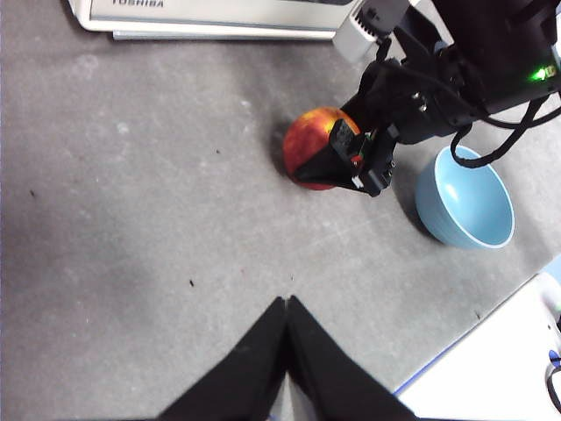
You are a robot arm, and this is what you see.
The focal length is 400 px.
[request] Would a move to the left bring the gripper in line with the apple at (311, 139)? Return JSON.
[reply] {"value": false}
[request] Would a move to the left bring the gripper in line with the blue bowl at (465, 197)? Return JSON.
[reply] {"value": false}
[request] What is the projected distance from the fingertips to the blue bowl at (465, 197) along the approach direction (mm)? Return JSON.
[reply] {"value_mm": 364}
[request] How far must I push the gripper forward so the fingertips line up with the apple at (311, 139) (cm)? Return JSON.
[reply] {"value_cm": 25.0}
